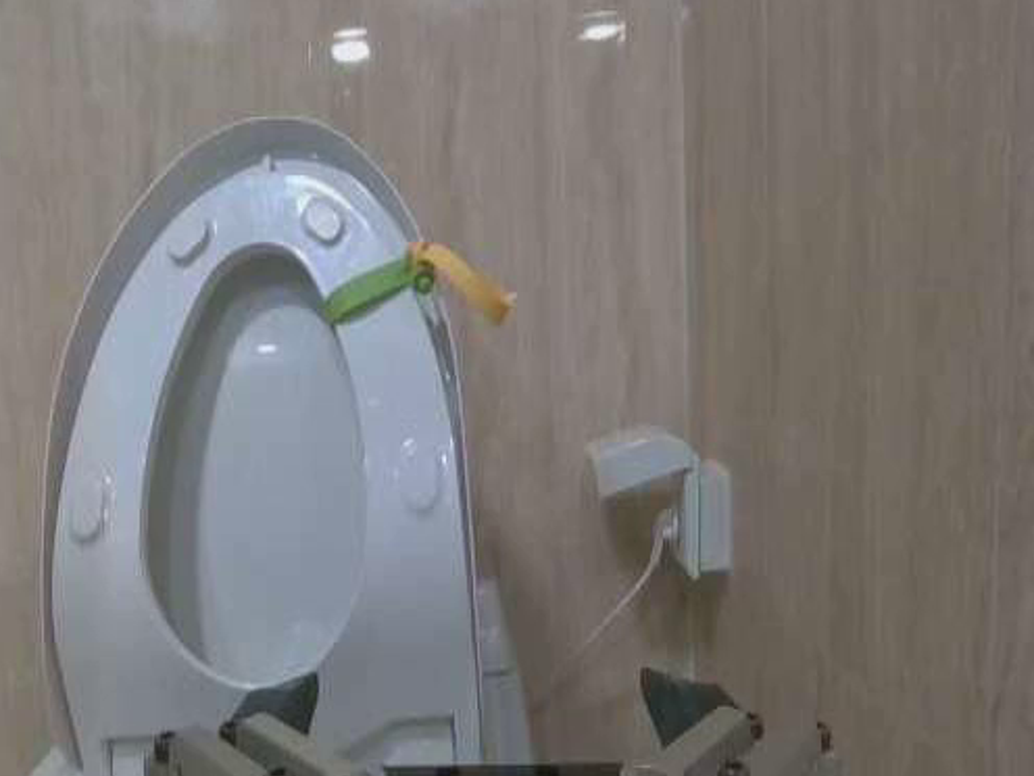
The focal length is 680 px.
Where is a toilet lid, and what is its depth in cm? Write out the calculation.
Pixel: (257, 497)
Edge pixels: (49, 456), (459, 433)
Span in the image = sqrt((459 - 49)^2 + (456 - 433)^2) = 411 px
True span ≈ 36.9 cm
Distance = focal length * true span / span in the image = 680 * 36.9 / 411 = 61.1 cm
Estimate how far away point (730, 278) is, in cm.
75.2
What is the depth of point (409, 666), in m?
0.58
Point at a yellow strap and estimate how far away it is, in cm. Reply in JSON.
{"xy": [476, 286], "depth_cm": 58.0}
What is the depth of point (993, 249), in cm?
37.4
